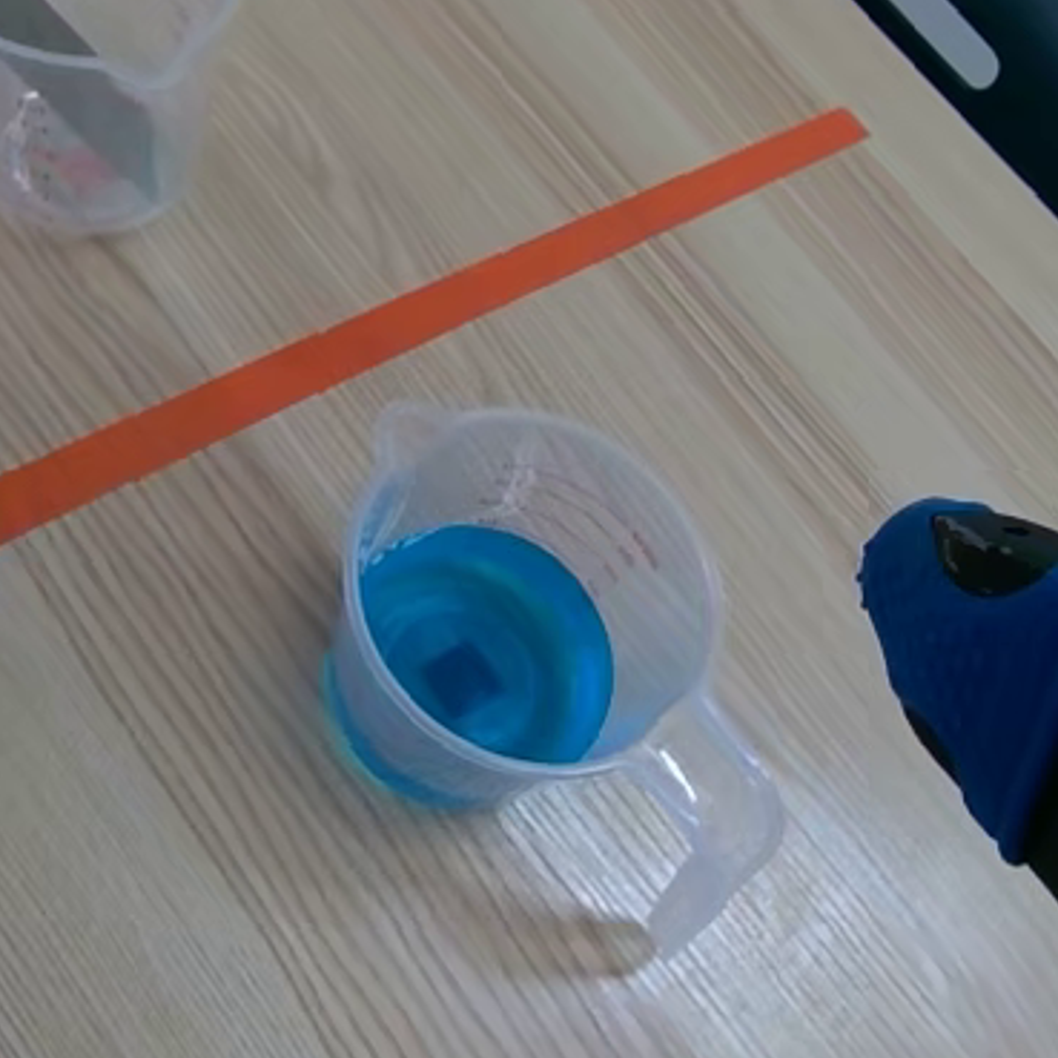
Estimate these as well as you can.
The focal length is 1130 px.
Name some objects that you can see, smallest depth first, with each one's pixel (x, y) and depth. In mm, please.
1. blue liquid: [483, 629], 328 mm
2. clear plastic measuring cup: [529, 603], 329 mm

